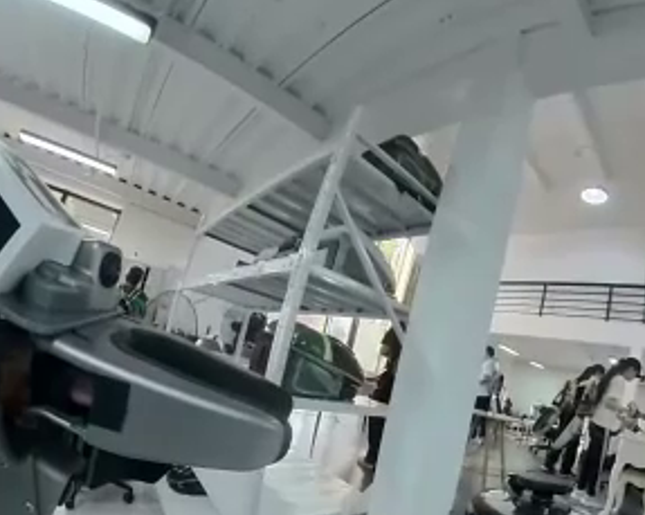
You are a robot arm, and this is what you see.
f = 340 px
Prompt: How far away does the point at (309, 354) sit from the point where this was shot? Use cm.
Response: The depth is 113.9 centimeters.

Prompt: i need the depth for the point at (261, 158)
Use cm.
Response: Roughly 370.5 centimeters.

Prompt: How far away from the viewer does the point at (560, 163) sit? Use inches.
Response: That's 244.0 inches.

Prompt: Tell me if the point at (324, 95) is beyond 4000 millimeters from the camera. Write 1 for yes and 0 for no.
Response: 0

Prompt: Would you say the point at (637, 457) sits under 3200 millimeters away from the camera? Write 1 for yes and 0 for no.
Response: 1

